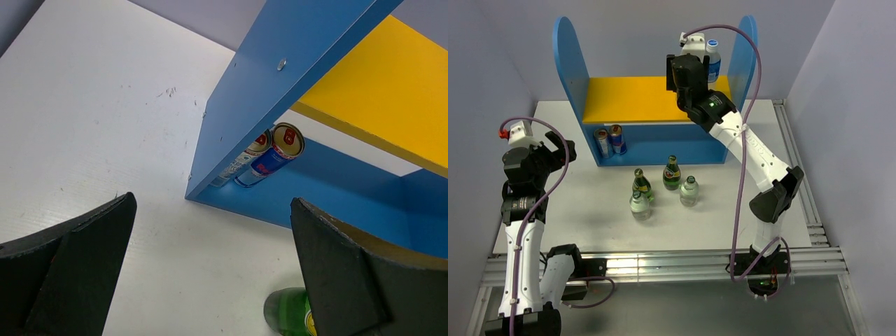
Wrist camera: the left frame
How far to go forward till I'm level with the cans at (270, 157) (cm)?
17.0 cm

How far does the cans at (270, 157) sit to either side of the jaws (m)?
right by 0.068 m

